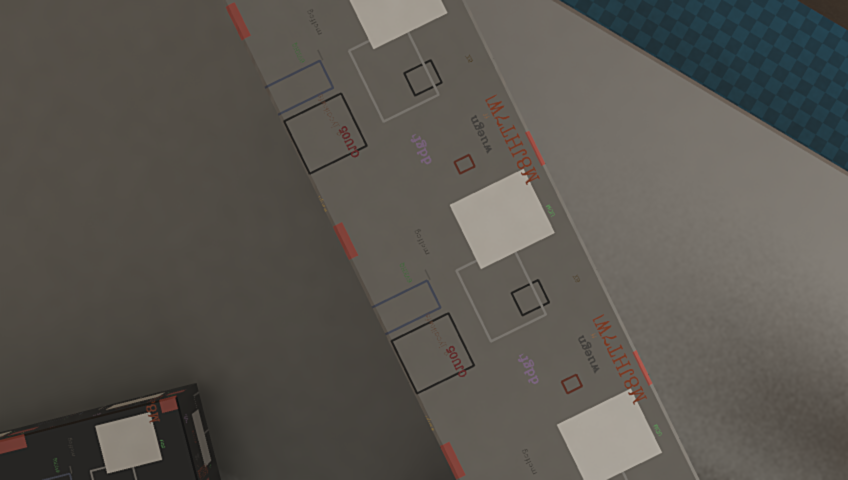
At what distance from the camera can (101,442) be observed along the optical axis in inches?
25.75

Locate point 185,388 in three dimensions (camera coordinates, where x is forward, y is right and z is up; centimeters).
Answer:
(68.8, -9.7, -6.0)

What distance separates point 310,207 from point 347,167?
30.6cm

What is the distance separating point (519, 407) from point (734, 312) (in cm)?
32.3

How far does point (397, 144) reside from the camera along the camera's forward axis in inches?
16.04

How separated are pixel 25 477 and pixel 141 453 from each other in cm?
4.6

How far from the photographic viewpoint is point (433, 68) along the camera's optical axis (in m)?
0.407

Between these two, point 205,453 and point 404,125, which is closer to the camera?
point 404,125

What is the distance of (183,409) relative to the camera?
662 millimetres

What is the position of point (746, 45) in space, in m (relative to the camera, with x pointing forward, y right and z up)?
(1.634, 0.312, 0.188)

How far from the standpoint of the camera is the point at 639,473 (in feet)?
1.338

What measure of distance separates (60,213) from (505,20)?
0.670 ft

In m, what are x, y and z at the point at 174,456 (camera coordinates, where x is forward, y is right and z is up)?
(0.654, -0.097, -0.084)

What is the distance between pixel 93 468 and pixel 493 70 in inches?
12.35

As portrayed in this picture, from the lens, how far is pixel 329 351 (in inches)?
28.03

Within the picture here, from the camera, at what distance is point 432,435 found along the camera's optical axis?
0.712m

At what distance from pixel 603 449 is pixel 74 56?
38.1 cm

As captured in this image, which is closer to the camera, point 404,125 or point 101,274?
point 404,125

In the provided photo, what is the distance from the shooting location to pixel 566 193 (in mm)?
712

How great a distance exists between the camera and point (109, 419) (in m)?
0.654
